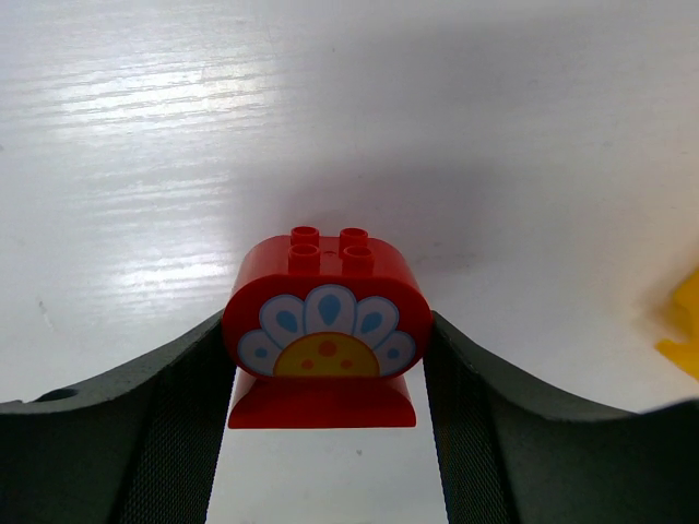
Would you say the point at <620, 31> sits under 30 cm away from the camera? (Y/N)
=> Y
Estimate how far from the lens the point at <93, 105> is. I need it in centimetres.
=> Roughly 15.9 cm
distance from the point at <620, 31> to the point at <413, 42> in centimetres?
=> Roughly 8.3 cm
What is the distance between the camera and the point at <51, 225> in centimetres?
=> Roughly 17.3 cm
Compute the depth of the point at <297, 414> in camera coordinates. I need it in centimetres.
=> Roughly 12.8 cm
